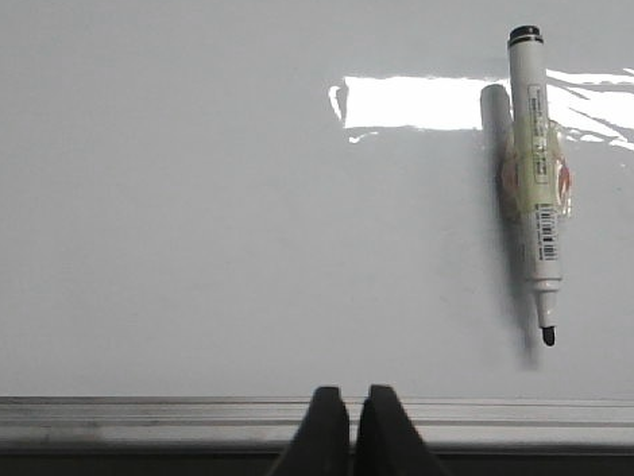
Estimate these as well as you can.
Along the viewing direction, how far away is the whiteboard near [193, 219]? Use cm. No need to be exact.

29 centimetres

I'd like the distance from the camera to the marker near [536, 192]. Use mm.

274 millimetres

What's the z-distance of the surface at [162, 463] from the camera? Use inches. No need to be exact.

10 inches

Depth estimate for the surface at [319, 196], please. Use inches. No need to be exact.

12 inches

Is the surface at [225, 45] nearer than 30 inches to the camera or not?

Yep

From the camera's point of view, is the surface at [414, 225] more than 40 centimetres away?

Nope

